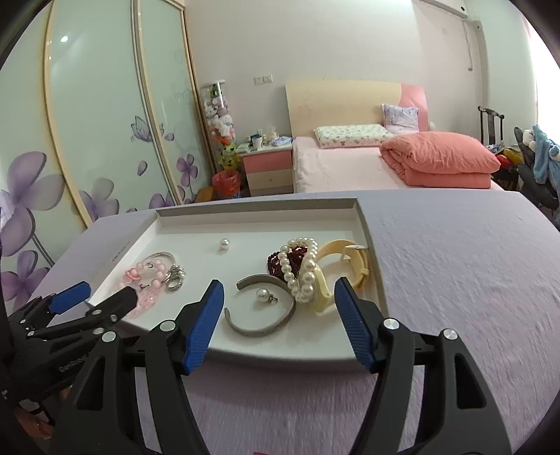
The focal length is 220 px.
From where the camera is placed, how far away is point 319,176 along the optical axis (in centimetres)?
120.4

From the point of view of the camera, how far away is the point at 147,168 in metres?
1.19

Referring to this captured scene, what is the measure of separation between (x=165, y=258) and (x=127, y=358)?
0.24m

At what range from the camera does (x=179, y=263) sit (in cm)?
26.1

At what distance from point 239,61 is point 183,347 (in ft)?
7.54

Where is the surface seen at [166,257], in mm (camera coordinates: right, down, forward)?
(-159, 42, 273)

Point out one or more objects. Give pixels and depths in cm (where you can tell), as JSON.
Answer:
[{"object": "pearl bracelet", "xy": [301, 270]}, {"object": "bed", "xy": [350, 168], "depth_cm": 124.7}, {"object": "purple cloth", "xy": [455, 280], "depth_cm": 17.0}, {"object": "tray", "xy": [259, 207], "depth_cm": 30.2}]

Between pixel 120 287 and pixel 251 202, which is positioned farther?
pixel 251 202

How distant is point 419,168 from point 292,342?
3.539 feet

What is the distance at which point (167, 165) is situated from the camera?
137.0 cm

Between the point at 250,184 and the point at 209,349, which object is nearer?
the point at 209,349

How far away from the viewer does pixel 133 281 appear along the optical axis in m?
0.23

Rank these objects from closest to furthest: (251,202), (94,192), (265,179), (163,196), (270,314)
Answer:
(270,314), (251,202), (94,192), (163,196), (265,179)

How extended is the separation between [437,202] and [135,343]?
415 mm

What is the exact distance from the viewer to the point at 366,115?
1786mm

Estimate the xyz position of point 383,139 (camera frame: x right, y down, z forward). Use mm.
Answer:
(847, -715, 1503)

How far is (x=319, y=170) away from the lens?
1265mm

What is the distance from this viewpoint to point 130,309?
0.424 ft
